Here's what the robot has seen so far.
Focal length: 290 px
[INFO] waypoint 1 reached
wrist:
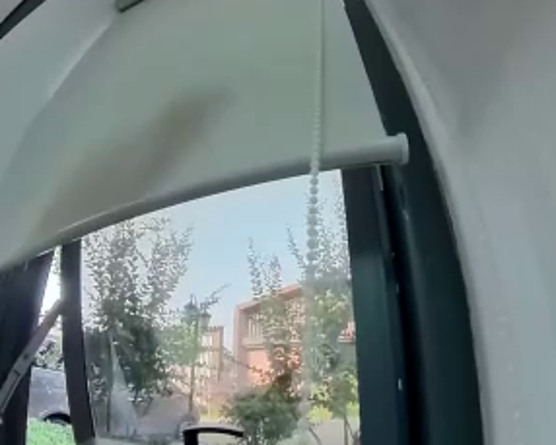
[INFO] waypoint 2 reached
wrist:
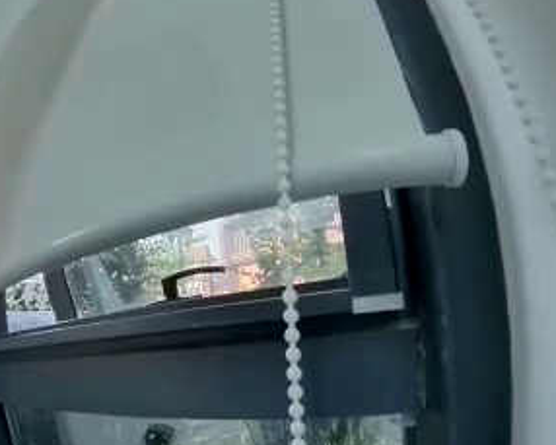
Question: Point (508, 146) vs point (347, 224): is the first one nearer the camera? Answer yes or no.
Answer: Yes.

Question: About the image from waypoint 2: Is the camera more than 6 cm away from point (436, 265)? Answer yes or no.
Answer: Yes.

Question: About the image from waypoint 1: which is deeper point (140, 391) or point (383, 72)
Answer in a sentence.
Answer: Of point (140, 391) and point (383, 72), the one sitting further away is point (140, 391).

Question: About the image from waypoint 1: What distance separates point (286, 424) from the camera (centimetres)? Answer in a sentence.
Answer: The photo places point (286, 424) at a depth of 38.4 cm.

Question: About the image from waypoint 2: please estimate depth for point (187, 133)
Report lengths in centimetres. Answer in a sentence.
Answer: By my estimate, point (187, 133) is 15.2 cm from the camera.

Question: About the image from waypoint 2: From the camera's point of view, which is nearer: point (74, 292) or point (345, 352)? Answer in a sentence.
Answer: In the depth comparison of point (74, 292) and point (345, 352), the closer one is point (345, 352).

